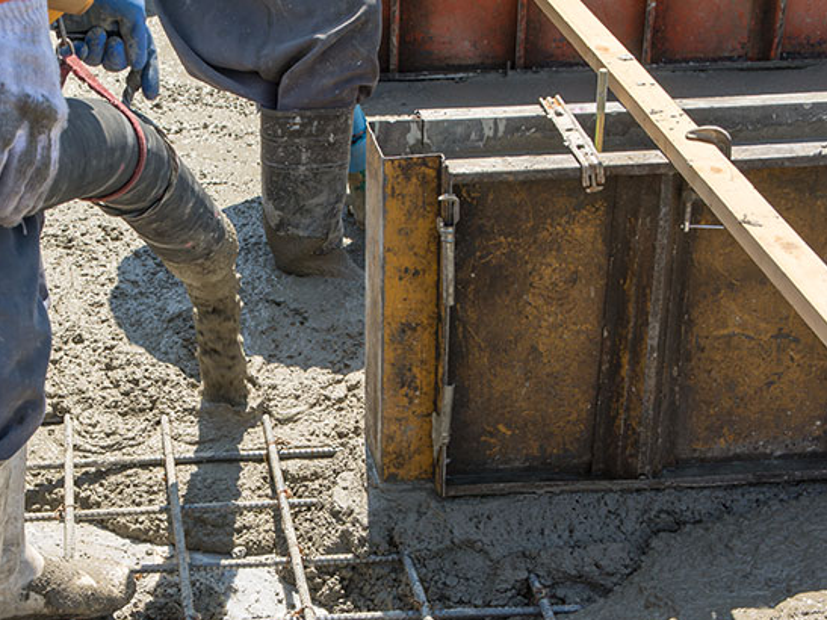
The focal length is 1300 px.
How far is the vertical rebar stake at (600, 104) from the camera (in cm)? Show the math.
Edge pixels: (603, 68), (598, 151)
True span ≈ 21.7 cm
Span in the image = sqrt((603 - 598)^2 + (151 - 68)^2) = 83 px
Distance = focal length * true span / span in the image = 1300 * 21.7 / 83 = 339.9 cm
